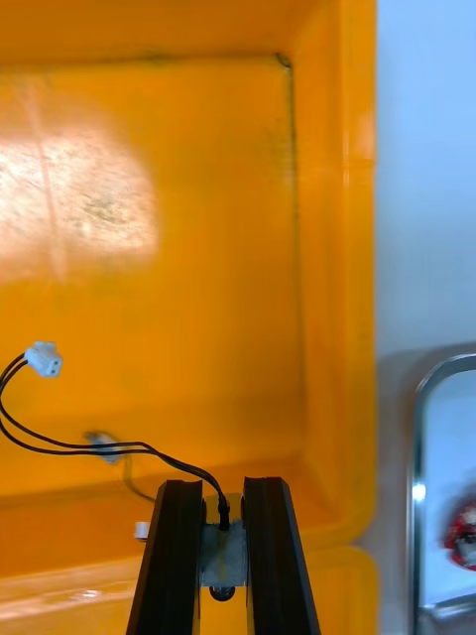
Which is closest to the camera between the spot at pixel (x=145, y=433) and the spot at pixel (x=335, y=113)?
the spot at pixel (x=335, y=113)
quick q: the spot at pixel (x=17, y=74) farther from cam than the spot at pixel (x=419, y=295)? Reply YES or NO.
NO
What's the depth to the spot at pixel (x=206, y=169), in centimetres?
approx. 24.0 cm
